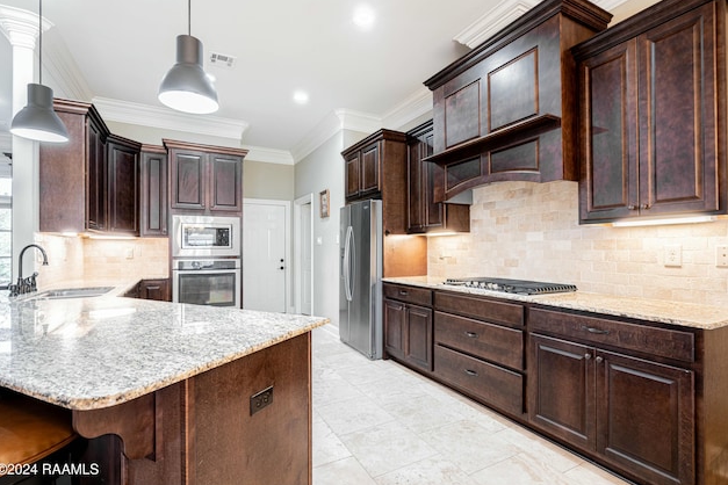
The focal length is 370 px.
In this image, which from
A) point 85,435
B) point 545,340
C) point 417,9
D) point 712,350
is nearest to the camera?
point 85,435

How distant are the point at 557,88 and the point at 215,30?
2615mm

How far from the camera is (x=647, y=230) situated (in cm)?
225

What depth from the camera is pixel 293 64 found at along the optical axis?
3.56 m

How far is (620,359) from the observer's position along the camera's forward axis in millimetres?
1847

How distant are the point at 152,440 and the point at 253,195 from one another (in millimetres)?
5561

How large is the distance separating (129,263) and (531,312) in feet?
14.7

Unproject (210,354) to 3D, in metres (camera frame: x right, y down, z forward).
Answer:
(-0.42, 0.31, 1.03)

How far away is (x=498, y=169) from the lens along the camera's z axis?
270 centimetres

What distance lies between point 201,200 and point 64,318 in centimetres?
317

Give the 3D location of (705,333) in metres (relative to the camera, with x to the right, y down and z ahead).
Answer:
(1.45, 0.39, 1.57)

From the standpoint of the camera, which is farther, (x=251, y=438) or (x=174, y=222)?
(x=174, y=222)

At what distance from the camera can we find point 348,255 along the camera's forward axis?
4243 mm

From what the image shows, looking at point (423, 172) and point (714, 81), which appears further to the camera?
point (423, 172)

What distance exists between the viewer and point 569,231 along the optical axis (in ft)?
8.78

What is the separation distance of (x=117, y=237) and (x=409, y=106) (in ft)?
12.2

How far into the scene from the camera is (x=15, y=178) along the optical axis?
2.87 meters

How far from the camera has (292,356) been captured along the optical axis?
54.7 inches

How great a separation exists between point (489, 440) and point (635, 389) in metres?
0.89

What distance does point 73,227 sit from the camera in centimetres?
310

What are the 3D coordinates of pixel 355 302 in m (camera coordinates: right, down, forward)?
(-0.09, 0.67, 4.18)

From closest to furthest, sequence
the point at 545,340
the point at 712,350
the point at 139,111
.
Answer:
the point at 712,350
the point at 545,340
the point at 139,111

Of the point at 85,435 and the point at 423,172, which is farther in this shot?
the point at 423,172
